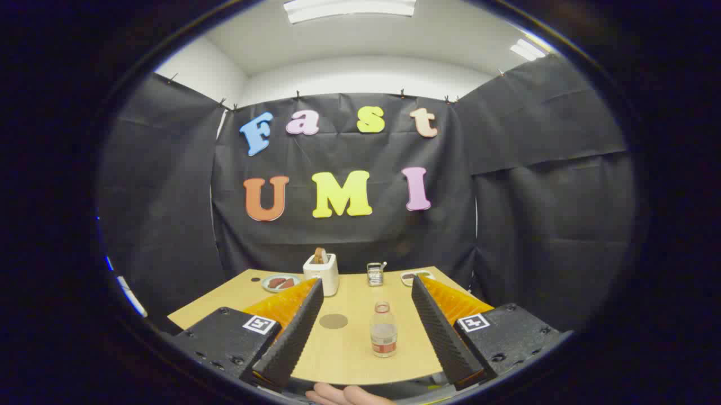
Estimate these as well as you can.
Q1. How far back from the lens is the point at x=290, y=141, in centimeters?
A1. The point at x=290, y=141 sits about 108.7 cm away.

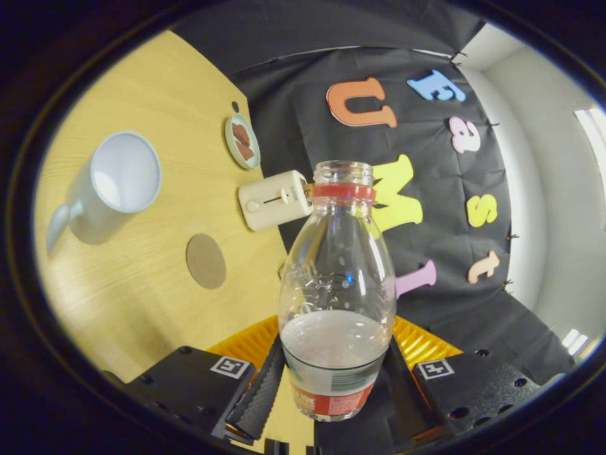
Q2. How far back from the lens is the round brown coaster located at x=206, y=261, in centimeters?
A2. The round brown coaster located at x=206, y=261 sits about 30.5 cm away.

